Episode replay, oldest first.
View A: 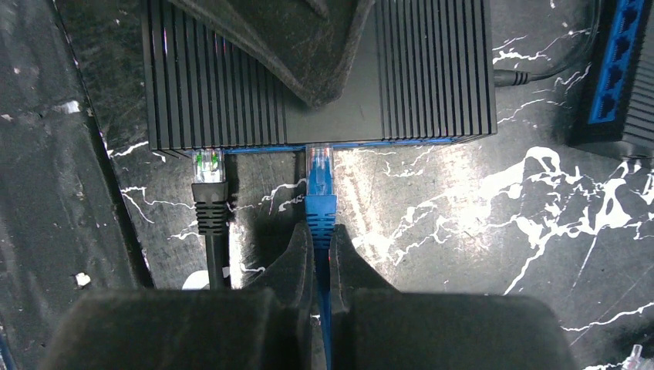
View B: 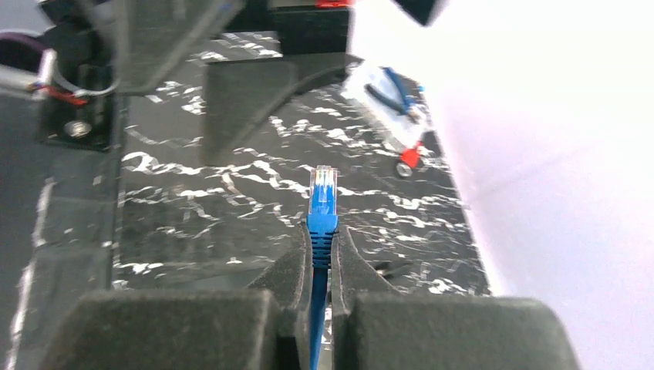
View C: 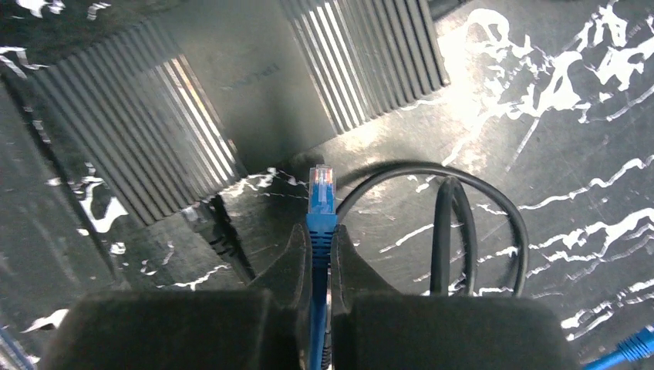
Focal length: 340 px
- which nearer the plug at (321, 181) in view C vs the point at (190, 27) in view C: point at (190, 27) in view C
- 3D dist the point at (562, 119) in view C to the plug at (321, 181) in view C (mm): 134
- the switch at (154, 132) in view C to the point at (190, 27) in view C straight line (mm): 40
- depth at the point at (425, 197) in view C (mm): 177
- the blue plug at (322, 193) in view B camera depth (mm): 144
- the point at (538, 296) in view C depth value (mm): 210
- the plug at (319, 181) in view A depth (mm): 140
